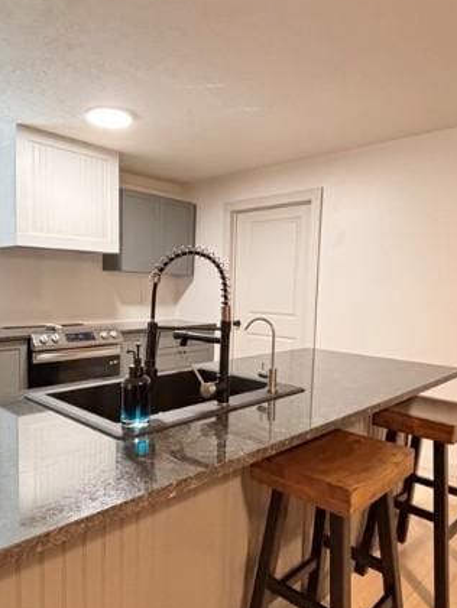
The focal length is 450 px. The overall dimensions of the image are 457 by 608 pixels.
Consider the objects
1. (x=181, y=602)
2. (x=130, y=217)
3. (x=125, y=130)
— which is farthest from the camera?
(x=130, y=217)

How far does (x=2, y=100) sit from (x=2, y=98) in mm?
23

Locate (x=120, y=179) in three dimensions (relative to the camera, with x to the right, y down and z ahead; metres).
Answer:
(-1.03, -1.16, 4.26)

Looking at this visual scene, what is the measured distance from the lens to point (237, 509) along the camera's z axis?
138 cm

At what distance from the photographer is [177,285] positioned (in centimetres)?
496

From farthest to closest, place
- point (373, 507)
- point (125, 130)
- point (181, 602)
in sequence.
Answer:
point (125, 130)
point (373, 507)
point (181, 602)

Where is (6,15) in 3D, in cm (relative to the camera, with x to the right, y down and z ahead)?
(-88, -113, 177)

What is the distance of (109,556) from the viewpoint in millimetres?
997

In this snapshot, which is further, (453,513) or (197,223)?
(197,223)

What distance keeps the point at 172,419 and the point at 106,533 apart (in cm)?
35

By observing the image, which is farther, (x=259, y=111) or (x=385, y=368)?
(x=259, y=111)

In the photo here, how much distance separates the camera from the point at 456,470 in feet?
10.3

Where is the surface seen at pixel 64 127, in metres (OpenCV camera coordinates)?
(-1.15, -1.21, 3.12)

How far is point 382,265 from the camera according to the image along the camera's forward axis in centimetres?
349

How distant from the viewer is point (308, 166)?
12.8 ft

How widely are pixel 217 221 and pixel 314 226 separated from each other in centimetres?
107

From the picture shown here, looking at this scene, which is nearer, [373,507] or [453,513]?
[373,507]

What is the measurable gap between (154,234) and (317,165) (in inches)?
61.5

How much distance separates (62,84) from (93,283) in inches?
77.4

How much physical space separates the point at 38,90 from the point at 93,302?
200cm

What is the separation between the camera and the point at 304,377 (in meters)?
1.93

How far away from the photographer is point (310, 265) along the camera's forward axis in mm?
3904

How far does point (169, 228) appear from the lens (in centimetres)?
440
